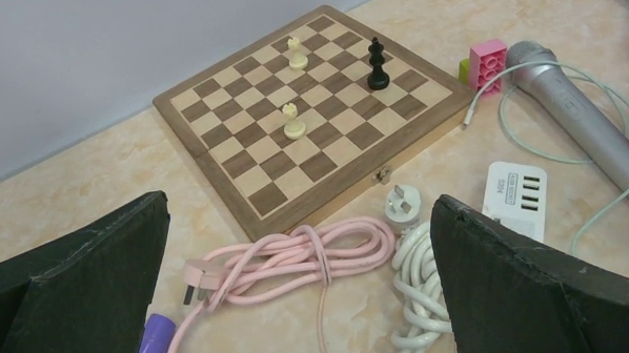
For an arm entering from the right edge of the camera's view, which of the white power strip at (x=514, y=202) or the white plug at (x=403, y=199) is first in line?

The white power strip

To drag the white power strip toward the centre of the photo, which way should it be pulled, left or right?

Left

